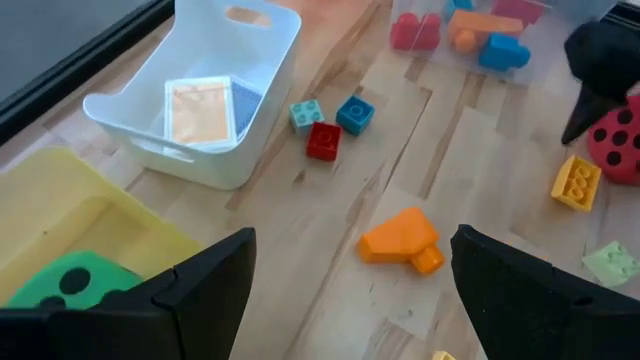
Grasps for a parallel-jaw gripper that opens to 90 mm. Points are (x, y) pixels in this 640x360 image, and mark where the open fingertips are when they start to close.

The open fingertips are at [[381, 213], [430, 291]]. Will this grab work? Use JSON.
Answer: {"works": true}

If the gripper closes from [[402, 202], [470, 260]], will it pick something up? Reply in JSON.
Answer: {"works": false, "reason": "slips"}

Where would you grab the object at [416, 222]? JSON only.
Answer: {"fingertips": [[369, 220], [433, 289]]}

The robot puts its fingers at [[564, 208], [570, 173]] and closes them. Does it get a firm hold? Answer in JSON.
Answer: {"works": false, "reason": "too_narrow"}

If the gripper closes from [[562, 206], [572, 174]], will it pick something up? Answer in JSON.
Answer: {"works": false, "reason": "too_narrow"}

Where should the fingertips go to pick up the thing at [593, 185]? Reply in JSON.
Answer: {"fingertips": [[542, 172], [596, 202]]}

